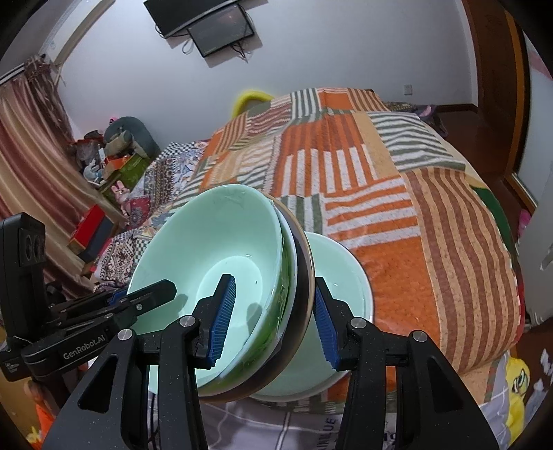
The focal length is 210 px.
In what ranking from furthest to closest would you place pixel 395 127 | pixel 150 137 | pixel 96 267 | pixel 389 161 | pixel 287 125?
pixel 150 137 → pixel 96 267 → pixel 287 125 → pixel 395 127 → pixel 389 161

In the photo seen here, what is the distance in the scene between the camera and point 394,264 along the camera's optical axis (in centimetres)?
20.5

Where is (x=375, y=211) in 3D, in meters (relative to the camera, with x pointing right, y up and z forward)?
(0.131, 0.024, 0.242)

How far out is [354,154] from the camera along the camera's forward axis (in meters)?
0.332

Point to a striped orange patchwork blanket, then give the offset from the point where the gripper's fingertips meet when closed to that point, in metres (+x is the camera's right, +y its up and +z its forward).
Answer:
[415, 208], offset (0.176, 0.064, 0.089)

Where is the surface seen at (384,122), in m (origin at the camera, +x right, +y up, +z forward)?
(0.232, 0.220, 0.350)

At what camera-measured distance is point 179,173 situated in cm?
94.1

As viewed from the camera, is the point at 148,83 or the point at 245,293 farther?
the point at 148,83

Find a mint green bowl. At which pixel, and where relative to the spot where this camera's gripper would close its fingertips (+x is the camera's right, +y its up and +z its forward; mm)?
(214, 249), offset (-48, 20, 46)

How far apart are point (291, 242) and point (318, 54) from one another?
5.315 ft

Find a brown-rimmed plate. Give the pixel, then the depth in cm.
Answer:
[304, 256], 10.6 cm

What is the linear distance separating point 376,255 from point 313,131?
0.966ft

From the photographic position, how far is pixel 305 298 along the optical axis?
0.318 ft

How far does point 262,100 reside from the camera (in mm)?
1371

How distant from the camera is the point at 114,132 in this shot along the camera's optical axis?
135.0 centimetres

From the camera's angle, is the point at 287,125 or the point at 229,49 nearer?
the point at 287,125

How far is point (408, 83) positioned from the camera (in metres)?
1.142

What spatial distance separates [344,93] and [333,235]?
2.190ft

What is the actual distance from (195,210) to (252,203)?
0.059 metres

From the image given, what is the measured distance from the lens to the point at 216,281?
6.65 inches
